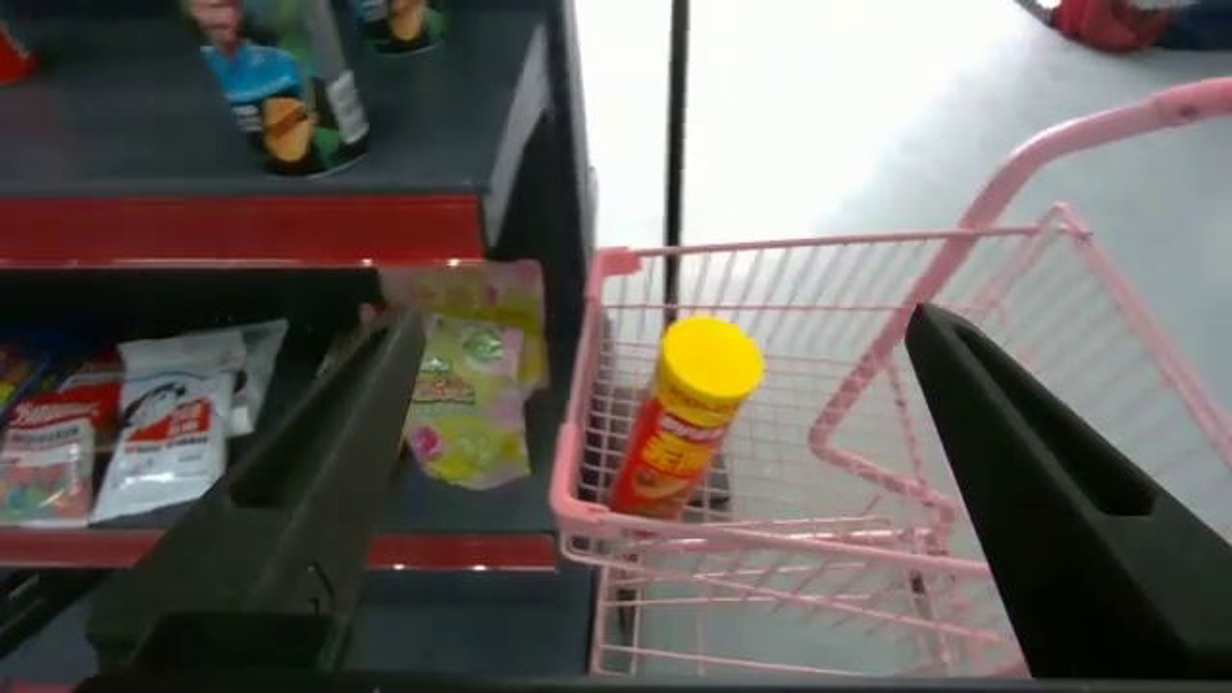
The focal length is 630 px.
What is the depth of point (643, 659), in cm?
99.4
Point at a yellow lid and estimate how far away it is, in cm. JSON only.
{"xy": [711, 359], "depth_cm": 40.7}
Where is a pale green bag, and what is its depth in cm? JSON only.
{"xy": [462, 376], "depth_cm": 60.8}
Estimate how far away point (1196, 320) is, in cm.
162.1
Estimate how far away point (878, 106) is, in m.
2.371
